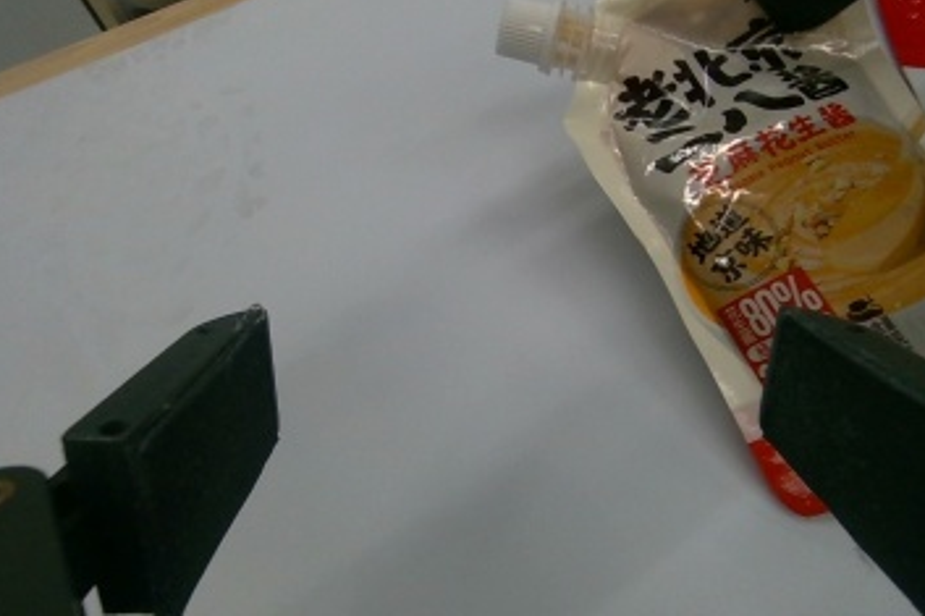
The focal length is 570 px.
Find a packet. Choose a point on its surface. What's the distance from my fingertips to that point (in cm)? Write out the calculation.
Where the fingertips would meet: at (505, 339), depth ≈ 11.4 cm
Packet: at (790, 205), depth ≈ 15.7 cm
Forward = object depth - fingertip depth = 15.7 - 11.4 = 4.3 cm
Right of the fingertips ≈ 8.3 cm
Down from the fingertips ≈ -3.4 cm
Distance = √(forward² + right² + down²) = √(4.3² + 8.3² + (-3.4)²) = 9.9 cm
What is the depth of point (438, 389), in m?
0.17
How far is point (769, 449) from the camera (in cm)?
14.3
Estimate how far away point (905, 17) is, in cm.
23.9
